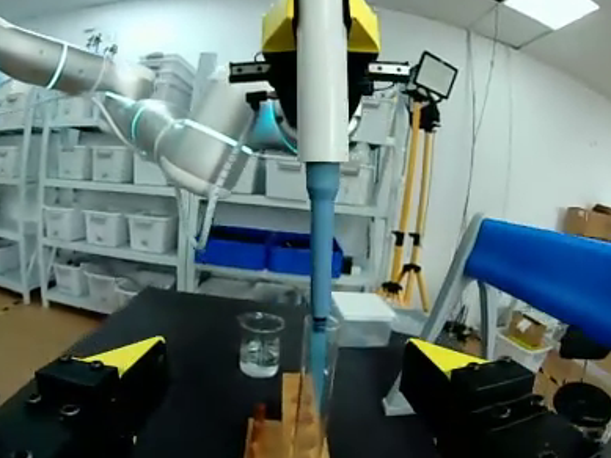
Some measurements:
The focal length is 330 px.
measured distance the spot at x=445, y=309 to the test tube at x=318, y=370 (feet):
0.8
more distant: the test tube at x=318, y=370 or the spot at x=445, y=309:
spot at x=445, y=309
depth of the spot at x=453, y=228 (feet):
8.2
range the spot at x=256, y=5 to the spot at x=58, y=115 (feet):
5.7
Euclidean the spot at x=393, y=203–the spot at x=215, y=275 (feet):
4.2
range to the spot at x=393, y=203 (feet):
6.2
